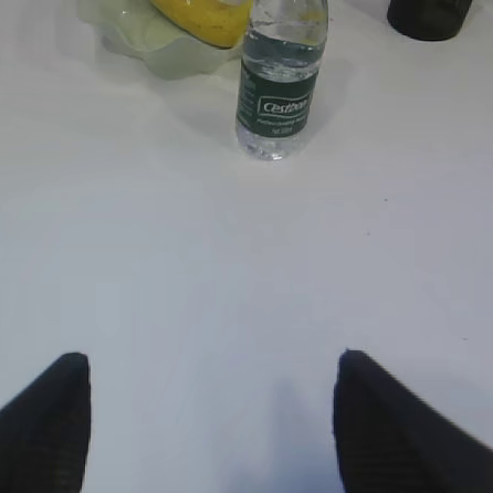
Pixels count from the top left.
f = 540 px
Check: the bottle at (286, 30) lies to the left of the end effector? No.
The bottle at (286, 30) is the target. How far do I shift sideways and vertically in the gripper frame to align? Right by 53 mm, up by 77 mm.
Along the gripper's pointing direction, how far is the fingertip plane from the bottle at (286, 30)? 302 mm.
